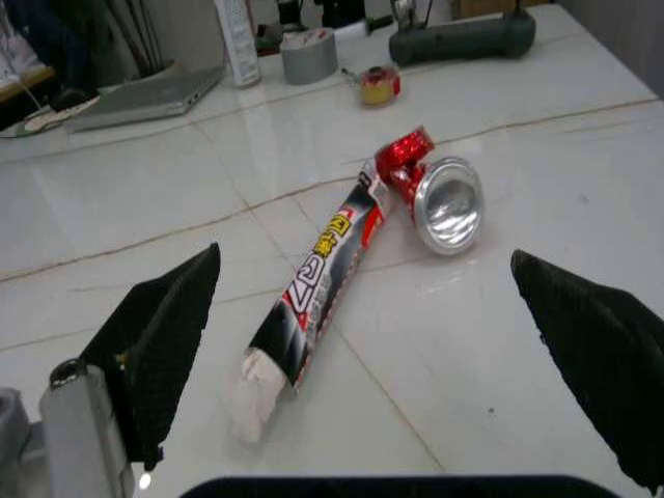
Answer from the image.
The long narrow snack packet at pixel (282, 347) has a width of 3.4 cm.
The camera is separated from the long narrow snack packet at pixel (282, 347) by 20.7 cm.
